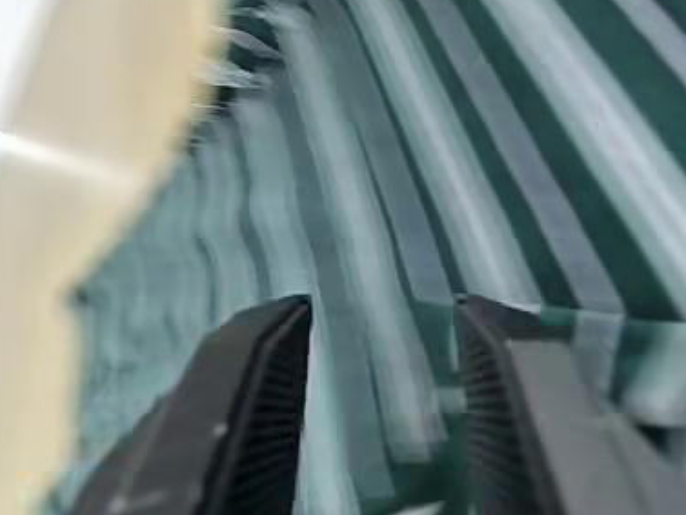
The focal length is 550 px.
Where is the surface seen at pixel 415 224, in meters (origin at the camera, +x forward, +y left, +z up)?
(0.146, -0.020, 0.009)

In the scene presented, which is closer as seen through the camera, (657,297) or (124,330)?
(657,297)

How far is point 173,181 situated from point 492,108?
197 mm

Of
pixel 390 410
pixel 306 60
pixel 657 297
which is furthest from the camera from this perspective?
pixel 306 60

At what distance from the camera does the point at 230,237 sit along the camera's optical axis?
226 millimetres

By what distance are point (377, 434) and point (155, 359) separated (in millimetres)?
152

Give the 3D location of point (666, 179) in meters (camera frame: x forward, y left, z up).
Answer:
(0.101, -0.061, 0.015)

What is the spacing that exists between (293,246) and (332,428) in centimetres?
6.5

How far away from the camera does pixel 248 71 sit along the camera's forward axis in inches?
9.39

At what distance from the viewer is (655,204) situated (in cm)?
10.1

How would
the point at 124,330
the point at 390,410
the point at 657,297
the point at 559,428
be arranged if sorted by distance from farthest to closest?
the point at 124,330 > the point at 390,410 > the point at 657,297 > the point at 559,428

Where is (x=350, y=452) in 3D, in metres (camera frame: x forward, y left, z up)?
(0.143, -0.002, -0.050)

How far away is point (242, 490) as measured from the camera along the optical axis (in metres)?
0.062

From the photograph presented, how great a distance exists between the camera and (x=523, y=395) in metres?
0.063

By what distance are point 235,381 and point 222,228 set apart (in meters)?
0.170

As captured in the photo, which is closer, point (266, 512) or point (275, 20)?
point (266, 512)

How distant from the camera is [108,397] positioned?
29.3 cm

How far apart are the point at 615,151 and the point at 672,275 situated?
2.8 centimetres

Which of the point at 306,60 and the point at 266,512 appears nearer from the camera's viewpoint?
the point at 266,512

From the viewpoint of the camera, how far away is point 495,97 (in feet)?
0.443

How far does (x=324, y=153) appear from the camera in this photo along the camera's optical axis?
0.614 ft

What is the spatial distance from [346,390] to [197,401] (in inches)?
3.46

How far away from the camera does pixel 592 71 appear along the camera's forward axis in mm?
117
